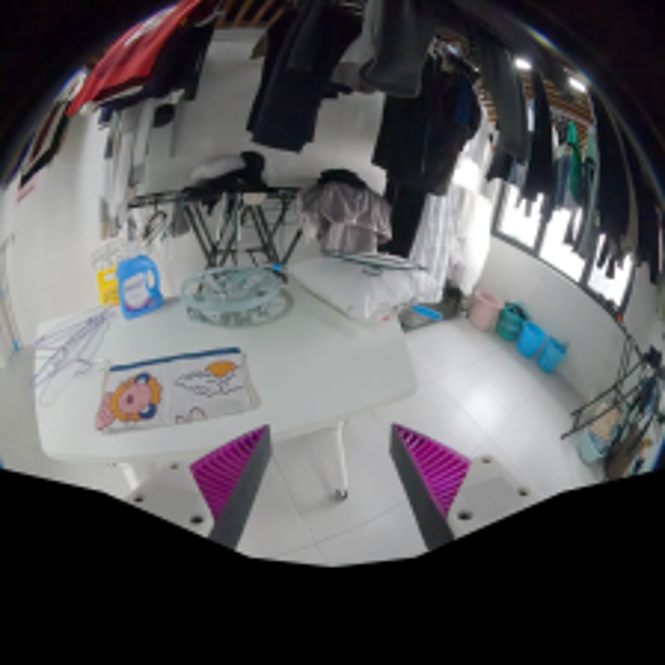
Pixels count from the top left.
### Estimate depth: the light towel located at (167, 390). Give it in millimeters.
436mm.

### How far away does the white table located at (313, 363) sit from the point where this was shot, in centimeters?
59.9cm.

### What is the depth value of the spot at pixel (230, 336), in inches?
24.9in.

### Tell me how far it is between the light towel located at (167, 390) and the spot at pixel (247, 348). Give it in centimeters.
22.5cm.

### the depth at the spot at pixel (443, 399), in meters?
1.779m.

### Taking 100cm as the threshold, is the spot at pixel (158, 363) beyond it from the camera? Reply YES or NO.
NO.

